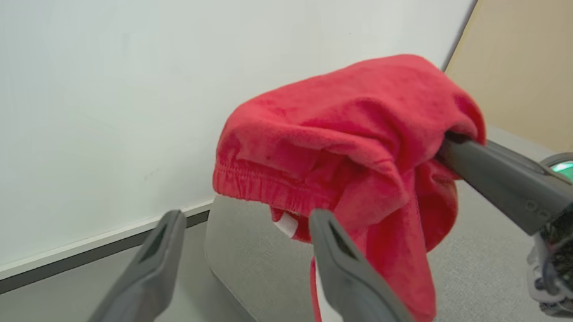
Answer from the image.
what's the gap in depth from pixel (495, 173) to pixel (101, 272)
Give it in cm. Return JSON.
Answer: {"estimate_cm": 48.8}
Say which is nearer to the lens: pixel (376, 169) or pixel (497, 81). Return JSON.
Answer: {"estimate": "pixel (376, 169)"}
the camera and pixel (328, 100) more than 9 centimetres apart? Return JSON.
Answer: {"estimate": true}
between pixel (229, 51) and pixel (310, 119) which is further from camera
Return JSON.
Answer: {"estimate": "pixel (229, 51)"}
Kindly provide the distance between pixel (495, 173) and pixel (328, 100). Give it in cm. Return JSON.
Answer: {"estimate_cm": 9.2}
